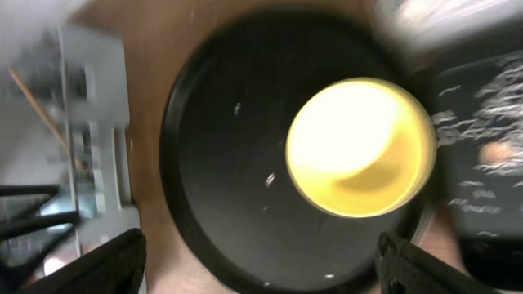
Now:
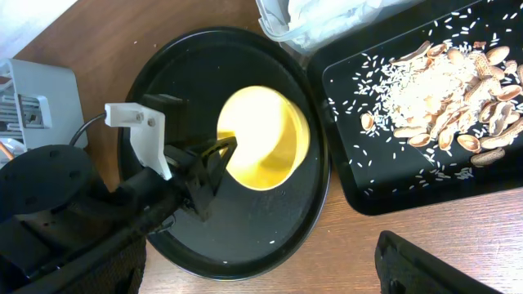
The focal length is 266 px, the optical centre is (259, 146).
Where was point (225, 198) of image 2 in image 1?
[279, 211]
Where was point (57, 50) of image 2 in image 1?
[109, 15]
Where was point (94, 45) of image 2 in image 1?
[147, 13]
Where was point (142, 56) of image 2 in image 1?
[199, 31]
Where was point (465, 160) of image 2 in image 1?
out of view
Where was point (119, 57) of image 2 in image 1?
[173, 29]
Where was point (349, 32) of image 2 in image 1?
[505, 22]
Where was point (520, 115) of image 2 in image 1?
out of view
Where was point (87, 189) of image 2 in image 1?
moved
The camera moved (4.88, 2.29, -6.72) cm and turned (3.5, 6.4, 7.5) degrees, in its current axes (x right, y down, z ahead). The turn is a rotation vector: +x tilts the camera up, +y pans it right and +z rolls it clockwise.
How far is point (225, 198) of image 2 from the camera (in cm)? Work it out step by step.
Same point in image 1: (279, 211)
Lens distortion: small
Corrected for the turn = (279, 211) rotated by (-3.5, -6.4, -7.5) degrees = (259, 227)
Shift in x = 259 - 225 = 34 px
Pixels from centre = 259 - 259 = 0 px
Depth = (focal length × move right - pixels from centre × move ahead) / shift = (266 × 4.88 - 0 × (-6.72)) / 34 = (1298.08 - 0) / 34 = 1298.08 / 34 = 38.2 cm
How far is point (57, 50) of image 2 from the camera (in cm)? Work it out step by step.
Same point in image 1: (109, 15)
Lens distortion: small
Corrected for the turn = (109, 15) rotated by (-3.5, -6.4, -7.5) degrees = (56, 49)
Shift in x = 56 - 57 = -1 px, too small to triangulate
Depth by eye ≈ 56.5 cm
